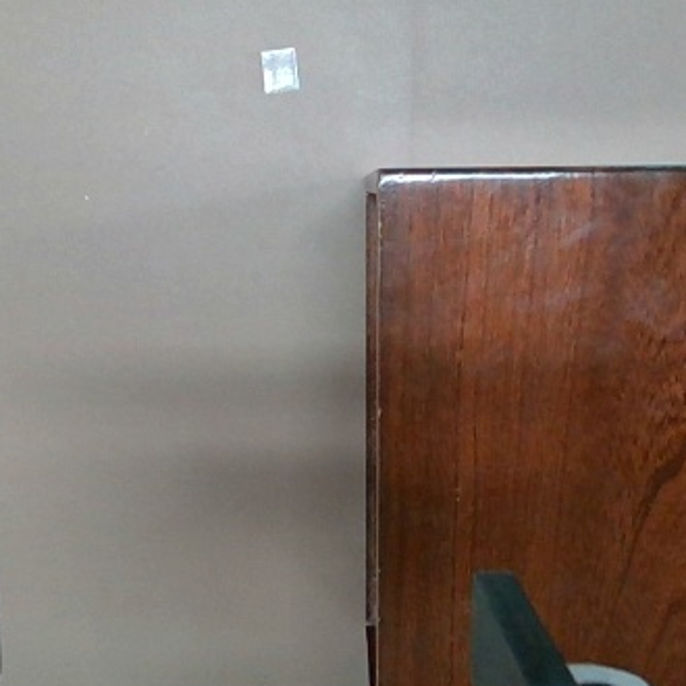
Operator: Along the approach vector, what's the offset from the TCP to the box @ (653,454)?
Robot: Around 20.8 centimetres.
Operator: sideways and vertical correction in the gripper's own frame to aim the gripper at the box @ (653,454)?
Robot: Right: 18.1 centimetres, down: 3.1 centimetres.
